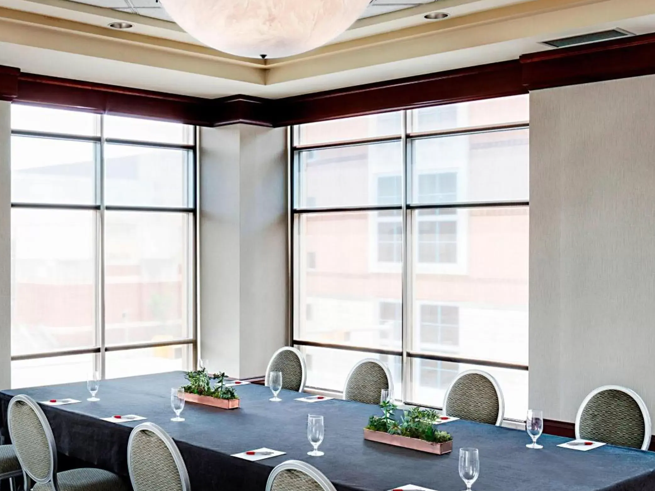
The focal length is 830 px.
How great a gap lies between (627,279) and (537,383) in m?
1.19

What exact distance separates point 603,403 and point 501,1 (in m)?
3.25

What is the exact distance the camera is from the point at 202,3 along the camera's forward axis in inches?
154

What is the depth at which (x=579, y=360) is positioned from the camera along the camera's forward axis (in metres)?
6.71

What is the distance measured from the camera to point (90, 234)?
8.50 meters

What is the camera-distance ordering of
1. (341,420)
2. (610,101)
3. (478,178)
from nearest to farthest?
(341,420) < (610,101) < (478,178)

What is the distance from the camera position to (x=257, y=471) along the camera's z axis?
3.63 m

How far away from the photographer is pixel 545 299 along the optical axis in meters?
6.93

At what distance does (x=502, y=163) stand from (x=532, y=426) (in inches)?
162

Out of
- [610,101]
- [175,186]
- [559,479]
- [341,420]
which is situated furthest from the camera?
[175,186]

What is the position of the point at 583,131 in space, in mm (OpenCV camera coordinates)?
(2041, -905, 6708)

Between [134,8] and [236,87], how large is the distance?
2.03 metres

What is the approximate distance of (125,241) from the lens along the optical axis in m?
8.80

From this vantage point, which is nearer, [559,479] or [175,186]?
[559,479]

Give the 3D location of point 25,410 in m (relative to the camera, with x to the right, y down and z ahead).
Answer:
(-1.53, 0.84, 4.11)

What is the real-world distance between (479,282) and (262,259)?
2.58 meters

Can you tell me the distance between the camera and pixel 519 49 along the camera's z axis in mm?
6887

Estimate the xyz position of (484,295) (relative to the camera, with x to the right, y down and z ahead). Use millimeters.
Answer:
(1454, 462, 7734)

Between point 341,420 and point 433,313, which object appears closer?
point 341,420

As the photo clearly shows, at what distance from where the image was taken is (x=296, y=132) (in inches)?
371

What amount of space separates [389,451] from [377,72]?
469 cm

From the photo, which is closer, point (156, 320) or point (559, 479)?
point (559, 479)

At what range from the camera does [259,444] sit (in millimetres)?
4043
